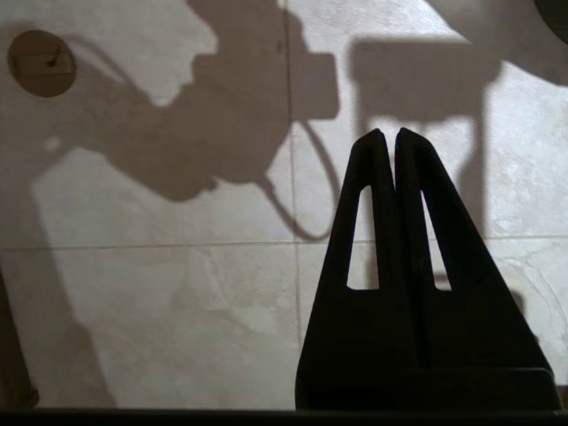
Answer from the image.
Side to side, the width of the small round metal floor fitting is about 58 mm.
